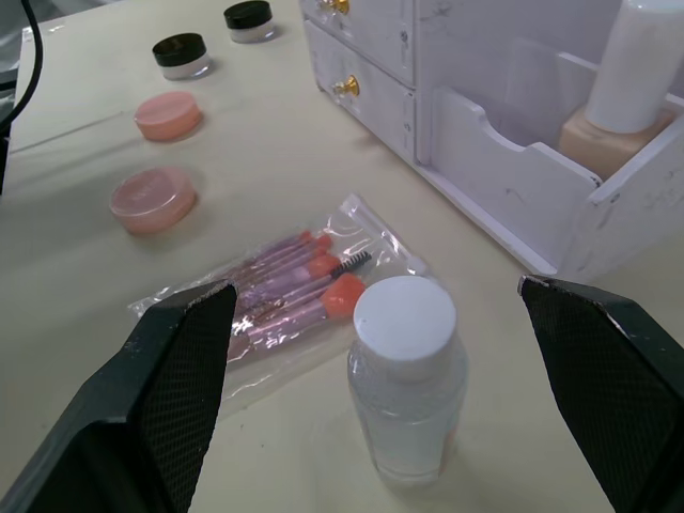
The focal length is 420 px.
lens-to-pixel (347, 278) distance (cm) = 22
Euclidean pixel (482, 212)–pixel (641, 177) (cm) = 8
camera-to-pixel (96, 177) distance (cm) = 33
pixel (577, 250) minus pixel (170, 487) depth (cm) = 12
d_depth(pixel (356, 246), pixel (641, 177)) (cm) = 8
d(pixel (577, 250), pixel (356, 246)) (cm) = 11
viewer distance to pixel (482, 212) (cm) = 23
